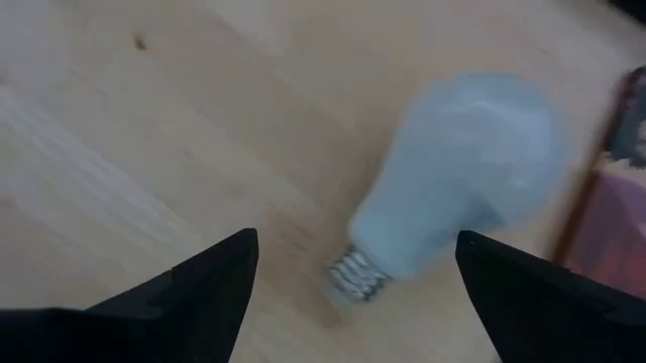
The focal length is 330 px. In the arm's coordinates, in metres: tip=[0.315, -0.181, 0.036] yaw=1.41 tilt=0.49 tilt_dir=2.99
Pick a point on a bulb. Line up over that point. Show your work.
Bulb: at (407, 221)
Spot straight below the gripper: (353, 237)
Gap right in the picture ≈ 0.019 m
Gap up in the picture ≈ 0.006 m
Picture right, in the arm's axes = (cos(yaw), sin(yaw)) = (cos(1.41), sin(1.41)) = (0.160, 0.987)
Picture up, in the arm's axes = (-sin(yaw), cos(yaw)) = (-0.987, 0.160)
Move = gap right * picture right + gap up * picture up = 0.019 * (0.160, 0.987) + 0.006 * (-0.987, 0.160) = (-0.003, 0.020) m
Target = tip + move = (0.315, -0.181) + (-0.003, 0.020) = (0.312, -0.161) m
Distance to move = sqrt((-0.003)^2 + 0.020^2) = 0.02022 m
Lined up to begin with (within 0.02 m)? 0.02022 >= 0.02, so no
